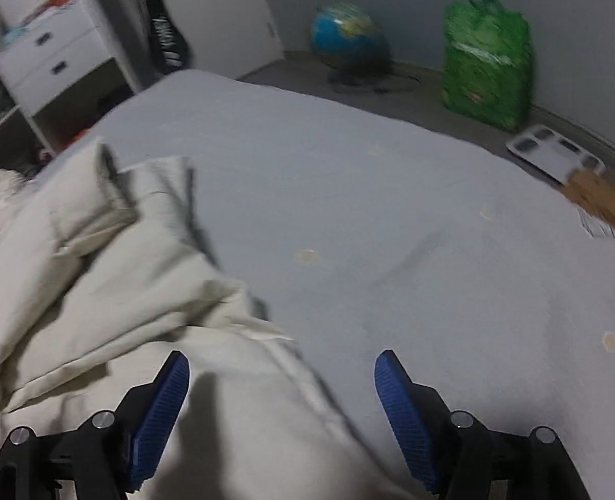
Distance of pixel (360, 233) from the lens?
around 20.0 centimetres
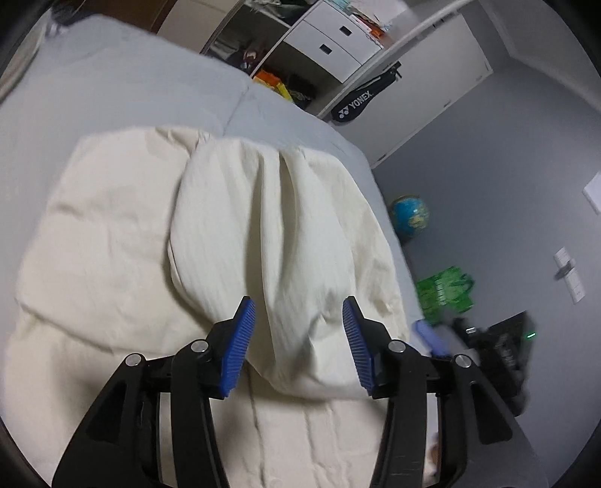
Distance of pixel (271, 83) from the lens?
around 130.2 centimetres
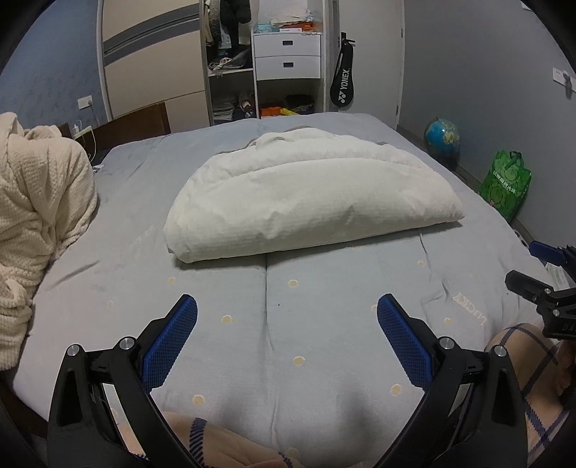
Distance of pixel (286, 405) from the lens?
around 17.7 centimetres
